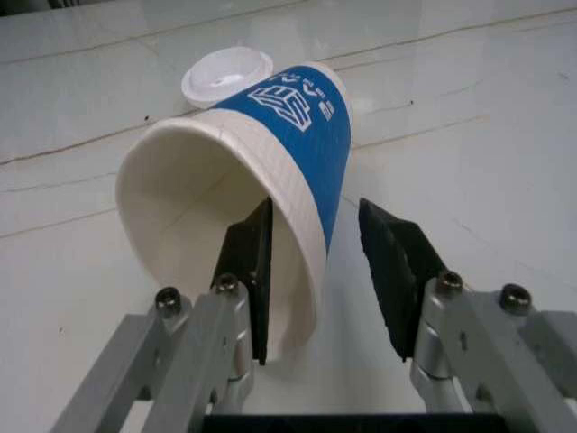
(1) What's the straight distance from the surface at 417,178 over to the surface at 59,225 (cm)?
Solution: It comes to 24.6 centimetres.
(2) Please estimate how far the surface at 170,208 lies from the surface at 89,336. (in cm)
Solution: Approximately 6.4 centimetres.
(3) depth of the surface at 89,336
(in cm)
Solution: Roughly 14.4 centimetres.
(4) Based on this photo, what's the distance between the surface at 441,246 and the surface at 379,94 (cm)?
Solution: Approximately 14.4 centimetres.
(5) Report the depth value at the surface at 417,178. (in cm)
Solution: 18.7 centimetres.
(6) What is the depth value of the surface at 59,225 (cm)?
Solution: About 20.1 centimetres from the camera.
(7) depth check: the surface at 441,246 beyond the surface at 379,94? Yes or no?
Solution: no
